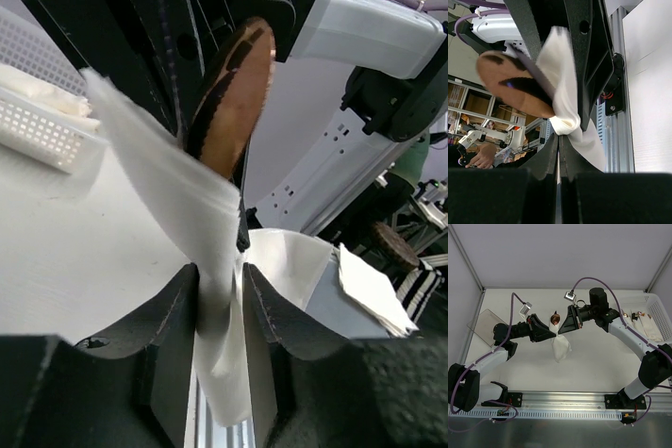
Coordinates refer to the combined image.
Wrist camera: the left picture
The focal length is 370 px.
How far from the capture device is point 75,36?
0.139m

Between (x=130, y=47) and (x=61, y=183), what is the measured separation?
18.77 inches

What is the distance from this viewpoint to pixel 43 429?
0.037 meters

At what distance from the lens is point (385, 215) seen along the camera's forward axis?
7.665ft

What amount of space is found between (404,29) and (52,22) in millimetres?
302

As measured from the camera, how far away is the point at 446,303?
3.515m

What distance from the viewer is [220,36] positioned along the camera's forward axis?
0.163m

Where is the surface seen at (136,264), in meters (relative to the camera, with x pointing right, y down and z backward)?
(-0.129, 0.060, -0.541)

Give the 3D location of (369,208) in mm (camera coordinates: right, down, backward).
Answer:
(915, -100, -2329)

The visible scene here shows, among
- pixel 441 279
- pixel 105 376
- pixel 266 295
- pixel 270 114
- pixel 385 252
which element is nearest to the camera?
pixel 105 376

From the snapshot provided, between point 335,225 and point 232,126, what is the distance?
2503 mm

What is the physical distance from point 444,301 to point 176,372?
4092 mm

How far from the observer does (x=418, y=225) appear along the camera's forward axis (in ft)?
9.153

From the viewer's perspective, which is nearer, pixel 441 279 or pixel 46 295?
pixel 46 295

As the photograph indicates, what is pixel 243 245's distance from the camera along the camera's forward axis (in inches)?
6.06

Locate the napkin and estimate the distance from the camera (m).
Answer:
[174,199], 0.106 m

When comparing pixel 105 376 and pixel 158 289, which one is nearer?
pixel 105 376

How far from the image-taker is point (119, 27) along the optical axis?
0.138 m

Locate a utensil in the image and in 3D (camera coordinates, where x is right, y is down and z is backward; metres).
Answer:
(230, 96), at (0.002, -0.033, -0.097)
